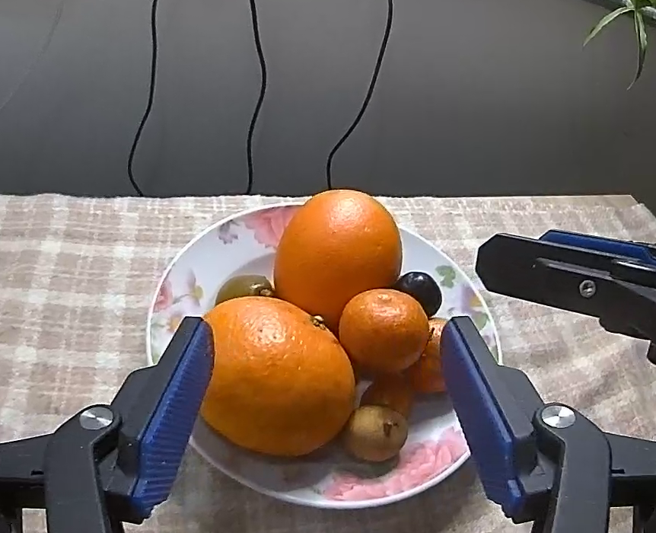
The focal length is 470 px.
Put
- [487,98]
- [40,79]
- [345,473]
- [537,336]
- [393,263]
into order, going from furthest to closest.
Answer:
[487,98] → [40,79] → [537,336] → [393,263] → [345,473]

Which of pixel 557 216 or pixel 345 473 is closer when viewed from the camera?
pixel 345 473

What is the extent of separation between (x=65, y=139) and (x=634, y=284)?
1.547 feet

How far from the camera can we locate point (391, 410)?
194mm

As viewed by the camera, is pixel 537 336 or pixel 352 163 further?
pixel 352 163

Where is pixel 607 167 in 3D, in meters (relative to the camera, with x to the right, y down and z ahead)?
(0.405, -0.132, 0.579)

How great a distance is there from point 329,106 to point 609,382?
342 millimetres

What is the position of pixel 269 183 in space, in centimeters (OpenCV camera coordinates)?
(-6.2, -8.7, 48.4)

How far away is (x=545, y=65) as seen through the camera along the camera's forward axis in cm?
43.6

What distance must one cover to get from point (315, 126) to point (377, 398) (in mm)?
310

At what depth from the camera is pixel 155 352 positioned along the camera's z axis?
0.198 meters

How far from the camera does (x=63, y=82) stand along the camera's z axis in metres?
0.358

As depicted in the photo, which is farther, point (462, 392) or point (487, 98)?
point (487, 98)

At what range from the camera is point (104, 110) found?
1.273 feet

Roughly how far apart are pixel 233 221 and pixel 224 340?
10.6 centimetres

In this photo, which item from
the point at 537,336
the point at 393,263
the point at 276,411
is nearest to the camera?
the point at 276,411

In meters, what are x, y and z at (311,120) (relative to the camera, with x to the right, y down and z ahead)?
(-0.016, -0.141, 0.439)

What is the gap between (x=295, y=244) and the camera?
0.228 metres

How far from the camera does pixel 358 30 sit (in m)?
0.376

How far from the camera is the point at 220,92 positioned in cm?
39.8

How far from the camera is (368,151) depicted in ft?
1.578

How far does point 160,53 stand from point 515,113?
381 millimetres

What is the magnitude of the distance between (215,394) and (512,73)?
43.9 centimetres
